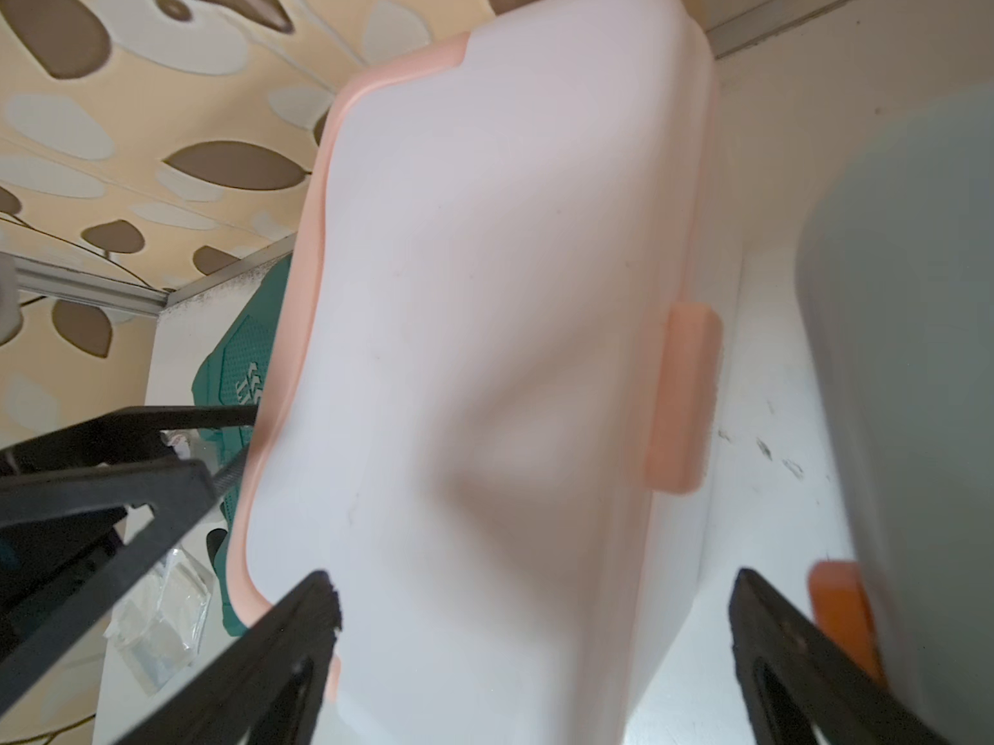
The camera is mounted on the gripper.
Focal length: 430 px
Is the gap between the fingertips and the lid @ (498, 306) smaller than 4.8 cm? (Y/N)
N
